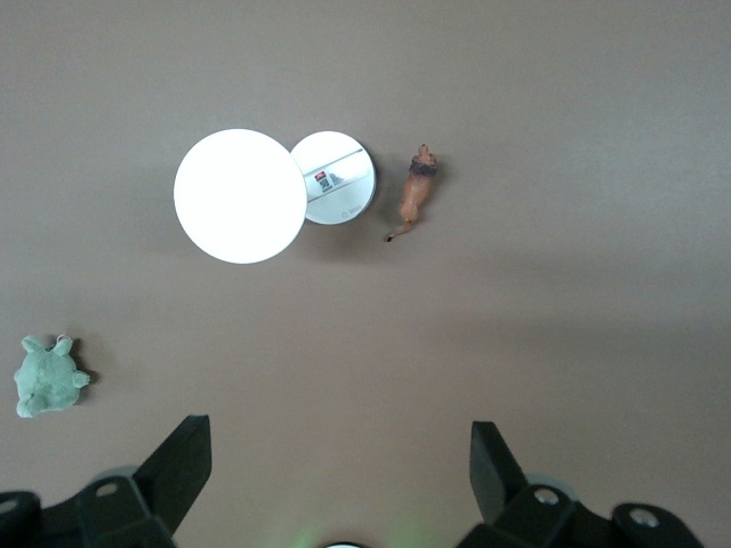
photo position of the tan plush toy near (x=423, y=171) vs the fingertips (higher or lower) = higher
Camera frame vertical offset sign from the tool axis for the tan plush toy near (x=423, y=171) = up
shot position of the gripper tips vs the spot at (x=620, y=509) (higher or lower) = higher
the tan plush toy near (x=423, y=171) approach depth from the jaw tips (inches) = 14.7
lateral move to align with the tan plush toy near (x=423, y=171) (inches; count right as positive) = +2.9
